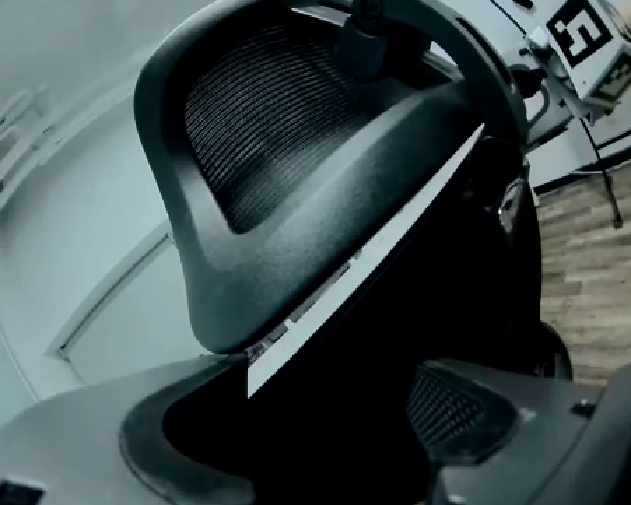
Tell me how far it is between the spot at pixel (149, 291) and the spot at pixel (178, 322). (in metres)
0.31
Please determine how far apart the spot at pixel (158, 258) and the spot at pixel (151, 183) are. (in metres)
0.53
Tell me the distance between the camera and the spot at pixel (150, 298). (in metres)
1.27
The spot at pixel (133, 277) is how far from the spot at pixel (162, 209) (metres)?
0.54
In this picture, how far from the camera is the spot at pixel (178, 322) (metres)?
1.30
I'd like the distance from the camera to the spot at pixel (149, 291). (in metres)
1.28
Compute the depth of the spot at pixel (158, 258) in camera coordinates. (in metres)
1.33
